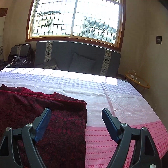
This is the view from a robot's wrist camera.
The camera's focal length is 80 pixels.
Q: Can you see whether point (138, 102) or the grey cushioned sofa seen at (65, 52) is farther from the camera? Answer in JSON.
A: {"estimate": "grey cushioned sofa seen at (65, 52)"}
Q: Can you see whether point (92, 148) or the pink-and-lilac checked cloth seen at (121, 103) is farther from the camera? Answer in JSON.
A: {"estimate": "pink-and-lilac checked cloth seen at (121, 103)"}
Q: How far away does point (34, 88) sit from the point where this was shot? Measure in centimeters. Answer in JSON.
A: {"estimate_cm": 35}
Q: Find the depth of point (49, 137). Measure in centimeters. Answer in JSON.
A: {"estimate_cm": 14}
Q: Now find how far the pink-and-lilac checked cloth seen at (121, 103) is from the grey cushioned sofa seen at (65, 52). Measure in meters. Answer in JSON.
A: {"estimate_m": 1.15}
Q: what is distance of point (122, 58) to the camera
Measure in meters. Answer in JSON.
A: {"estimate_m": 1.45}
